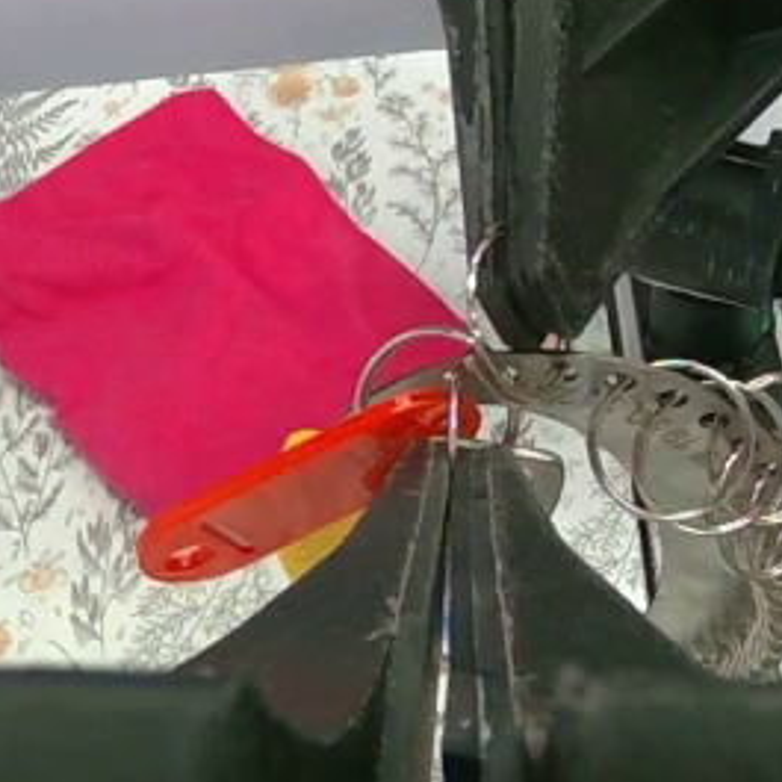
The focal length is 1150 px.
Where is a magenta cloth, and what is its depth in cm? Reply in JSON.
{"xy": [175, 287], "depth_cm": 64.1}
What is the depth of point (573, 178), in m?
0.15
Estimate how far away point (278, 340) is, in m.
0.61
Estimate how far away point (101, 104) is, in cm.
78.0
